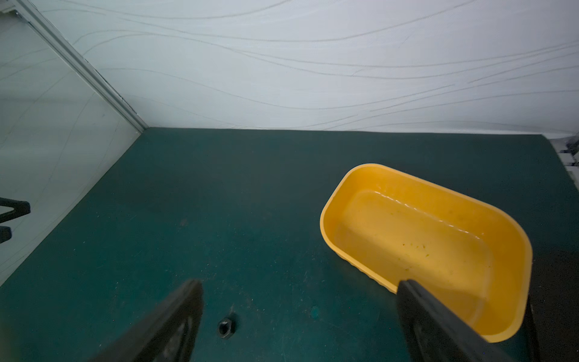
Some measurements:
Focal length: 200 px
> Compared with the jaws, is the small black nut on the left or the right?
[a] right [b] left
[b]
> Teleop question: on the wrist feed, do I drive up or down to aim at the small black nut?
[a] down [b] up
[a]
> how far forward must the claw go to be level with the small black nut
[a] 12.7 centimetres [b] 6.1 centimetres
[a]
